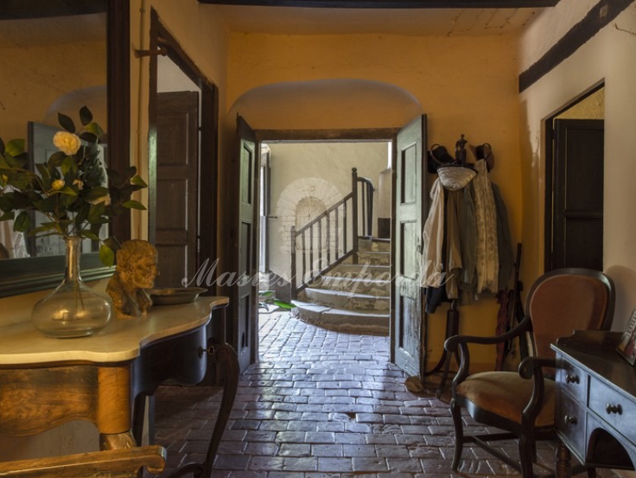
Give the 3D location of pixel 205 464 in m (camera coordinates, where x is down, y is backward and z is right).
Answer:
(1.03, -2.07, -0.52)

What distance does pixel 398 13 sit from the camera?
370 centimetres

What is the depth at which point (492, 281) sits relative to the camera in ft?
11.9

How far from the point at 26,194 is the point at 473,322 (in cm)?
364

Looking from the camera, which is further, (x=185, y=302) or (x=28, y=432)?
(x=185, y=302)

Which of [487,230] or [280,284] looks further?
[280,284]

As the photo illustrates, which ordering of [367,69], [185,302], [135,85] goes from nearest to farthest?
[185,302] → [135,85] → [367,69]

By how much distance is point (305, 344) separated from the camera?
519 cm

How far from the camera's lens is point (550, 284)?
2486 millimetres

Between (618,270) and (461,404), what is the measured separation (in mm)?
1098

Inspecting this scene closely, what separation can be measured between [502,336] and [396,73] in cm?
261

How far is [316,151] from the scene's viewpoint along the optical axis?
31.6 feet

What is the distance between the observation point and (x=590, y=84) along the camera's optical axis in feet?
9.09

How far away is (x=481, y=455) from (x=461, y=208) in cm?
184

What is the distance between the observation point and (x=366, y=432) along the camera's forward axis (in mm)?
2860

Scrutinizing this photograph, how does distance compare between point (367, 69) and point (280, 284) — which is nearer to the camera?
point (367, 69)

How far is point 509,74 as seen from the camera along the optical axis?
13.2 feet

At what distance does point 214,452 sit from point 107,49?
192 cm

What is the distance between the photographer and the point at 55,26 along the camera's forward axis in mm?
1708

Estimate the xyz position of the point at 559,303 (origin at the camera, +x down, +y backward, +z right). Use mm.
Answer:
(345, -2421, 1288)

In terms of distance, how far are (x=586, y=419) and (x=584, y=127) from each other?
104 inches

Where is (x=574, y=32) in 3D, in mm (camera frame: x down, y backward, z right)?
(-1375, -3021, 1705)

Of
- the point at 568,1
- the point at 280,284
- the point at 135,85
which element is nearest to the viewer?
the point at 135,85
